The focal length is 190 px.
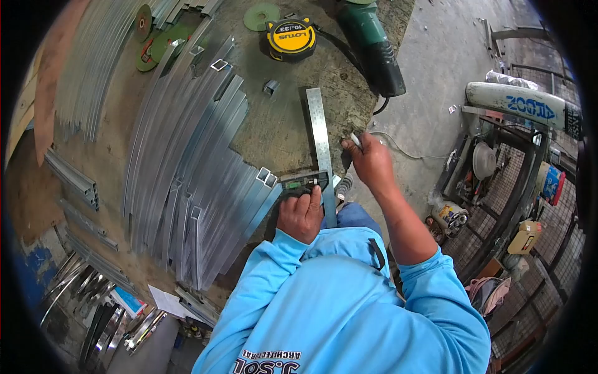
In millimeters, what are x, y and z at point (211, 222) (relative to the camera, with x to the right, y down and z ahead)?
(-204, 85, 411)

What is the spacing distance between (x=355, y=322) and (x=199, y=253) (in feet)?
1.390

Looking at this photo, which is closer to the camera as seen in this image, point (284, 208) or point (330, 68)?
point (330, 68)

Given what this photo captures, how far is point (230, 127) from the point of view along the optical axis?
13.24 inches

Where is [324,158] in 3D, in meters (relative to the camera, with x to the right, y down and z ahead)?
(0.050, -0.052, 0.367)

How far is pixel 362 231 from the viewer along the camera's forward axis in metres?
0.549

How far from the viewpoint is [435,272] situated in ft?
0.837

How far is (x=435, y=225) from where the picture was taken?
1.266 m

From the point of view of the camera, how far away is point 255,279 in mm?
337

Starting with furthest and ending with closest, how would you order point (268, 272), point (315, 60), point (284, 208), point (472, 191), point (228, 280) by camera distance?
point (472, 191) → point (228, 280) → point (284, 208) → point (268, 272) → point (315, 60)

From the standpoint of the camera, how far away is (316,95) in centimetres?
31.5

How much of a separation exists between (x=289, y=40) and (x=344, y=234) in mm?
499

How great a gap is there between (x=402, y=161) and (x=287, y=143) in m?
1.087

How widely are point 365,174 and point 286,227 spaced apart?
0.622 ft

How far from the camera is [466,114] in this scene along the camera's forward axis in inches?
41.88

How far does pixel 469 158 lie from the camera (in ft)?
3.463

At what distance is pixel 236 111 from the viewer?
325 mm

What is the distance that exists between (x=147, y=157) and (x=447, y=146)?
5.690ft

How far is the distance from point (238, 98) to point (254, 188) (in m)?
0.182

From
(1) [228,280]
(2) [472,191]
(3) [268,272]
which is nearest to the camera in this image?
(3) [268,272]

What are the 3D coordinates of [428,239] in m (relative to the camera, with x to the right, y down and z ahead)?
(0.252, 0.104, 0.298)

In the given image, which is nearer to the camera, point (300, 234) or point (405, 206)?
point (405, 206)

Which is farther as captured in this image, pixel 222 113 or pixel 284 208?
pixel 284 208
